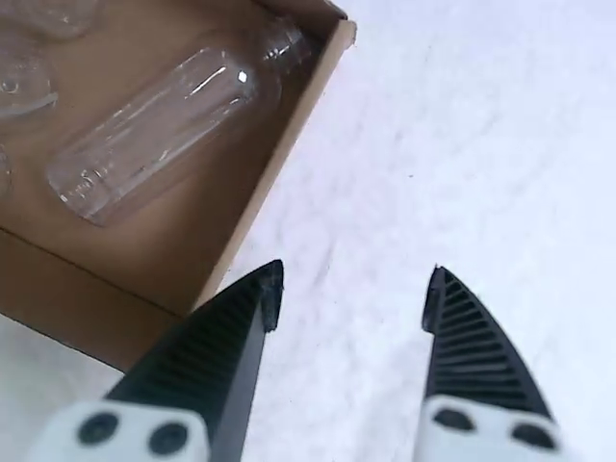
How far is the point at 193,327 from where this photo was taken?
0.344 ft

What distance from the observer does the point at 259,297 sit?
4.76 inches

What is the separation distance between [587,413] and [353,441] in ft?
0.469

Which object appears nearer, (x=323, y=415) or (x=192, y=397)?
(x=192, y=397)

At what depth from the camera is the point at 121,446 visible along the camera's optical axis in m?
0.069

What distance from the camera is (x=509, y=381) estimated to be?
0.295ft

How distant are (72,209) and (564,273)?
0.876ft

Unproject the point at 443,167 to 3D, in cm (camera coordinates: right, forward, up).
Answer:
(6.8, 23.1, 3.4)

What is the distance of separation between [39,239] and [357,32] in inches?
7.62

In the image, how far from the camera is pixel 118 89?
21.3cm

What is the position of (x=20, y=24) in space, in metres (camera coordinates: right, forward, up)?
(-0.140, 0.205, 0.098)

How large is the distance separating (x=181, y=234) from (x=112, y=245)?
3.6 cm

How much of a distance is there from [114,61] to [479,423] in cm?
21.8

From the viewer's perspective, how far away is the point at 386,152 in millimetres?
228

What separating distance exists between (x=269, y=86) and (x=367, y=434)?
204 mm

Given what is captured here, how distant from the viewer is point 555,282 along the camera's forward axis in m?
0.246

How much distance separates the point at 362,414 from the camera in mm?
255

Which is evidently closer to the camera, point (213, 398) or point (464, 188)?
point (213, 398)

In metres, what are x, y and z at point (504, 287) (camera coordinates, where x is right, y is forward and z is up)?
(0.106, 0.245, -0.032)

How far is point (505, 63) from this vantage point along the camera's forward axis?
224mm

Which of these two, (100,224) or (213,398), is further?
(100,224)
